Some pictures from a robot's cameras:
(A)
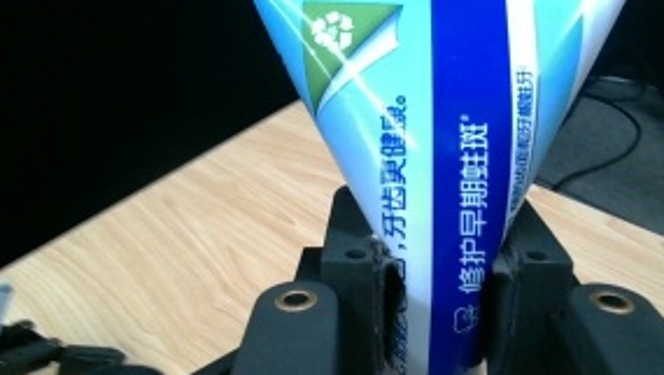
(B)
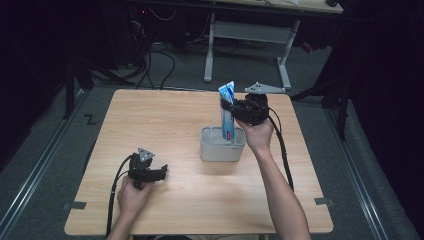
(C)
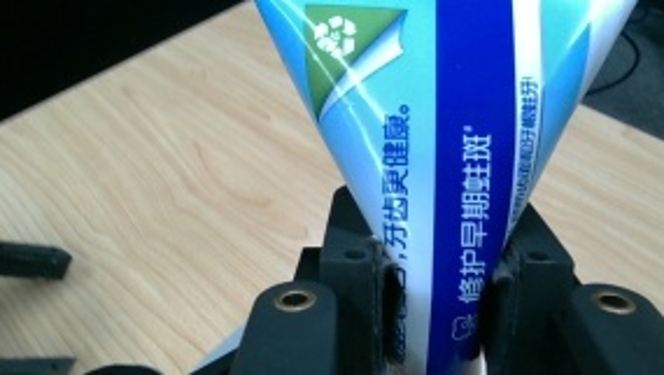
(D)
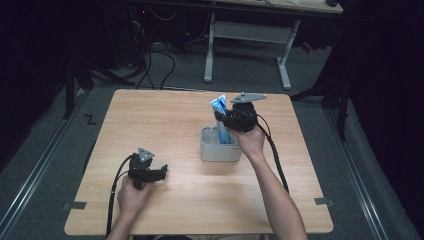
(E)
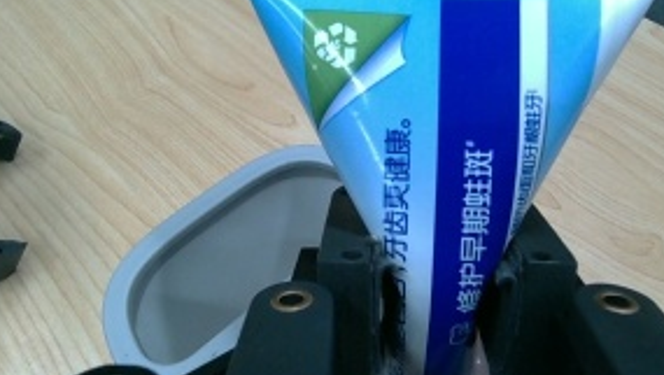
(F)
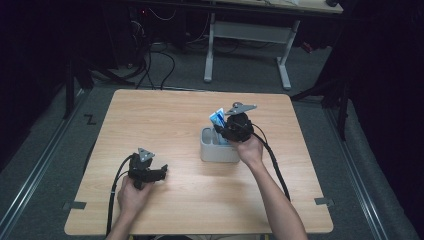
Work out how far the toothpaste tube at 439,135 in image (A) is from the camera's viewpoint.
0.075 metres
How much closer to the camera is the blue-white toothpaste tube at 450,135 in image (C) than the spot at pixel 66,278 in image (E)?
0.183 metres
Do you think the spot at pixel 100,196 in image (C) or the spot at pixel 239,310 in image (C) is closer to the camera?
the spot at pixel 239,310 in image (C)
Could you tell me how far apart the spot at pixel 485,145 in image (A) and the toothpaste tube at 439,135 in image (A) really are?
0.007 metres
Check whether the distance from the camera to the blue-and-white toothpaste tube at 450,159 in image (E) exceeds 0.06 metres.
yes
